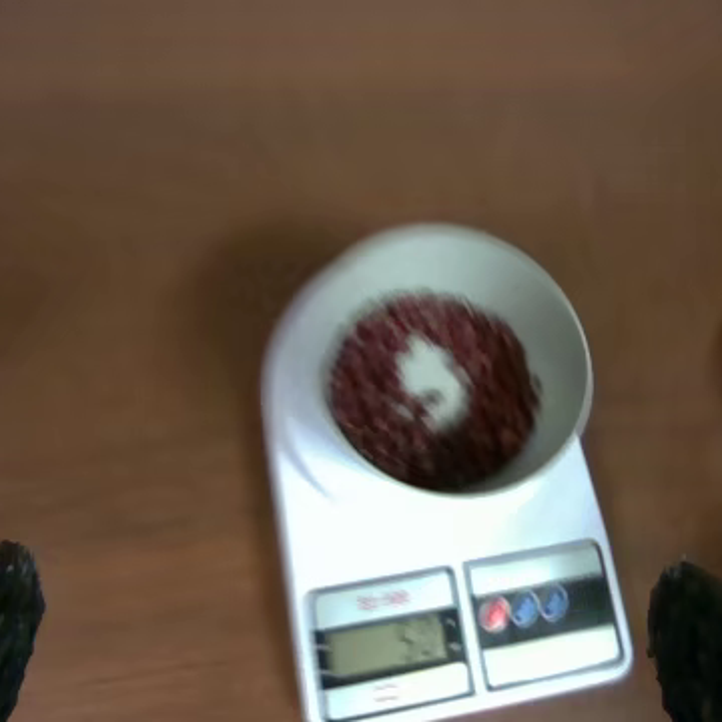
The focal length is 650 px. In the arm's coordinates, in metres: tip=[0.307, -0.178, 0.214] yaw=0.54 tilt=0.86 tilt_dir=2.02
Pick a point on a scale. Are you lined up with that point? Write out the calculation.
Scale: at (456, 622)
Going straight down, the gripper lands at: (303, 621)
Error right in the image ~ 0.069 m
Error up in the image ~ 0.000 m
Image right, in the arm's axes = (cos(yaw), sin(yaw)) = (cos(0.54), sin(0.54)) = (0.858, 0.514)
Image up, in the arm's axes = (-sin(yaw), cos(yaw)) = (-0.514, 0.858)
Move = error right * image right + error up * image up = 0.069 * (0.858, 0.514) + 0.000 * (-0.514, 0.858) = (0.059, 0.035) m
New position = tip + move = (0.307, -0.178) + (0.059, 0.035) = (0.366, -0.143) m
Length of the move = sqrt(0.059**2 + 0.035**2) = 0.069 m
Lined up (within 0.02 m)? 0.069 >= 0.02, so no
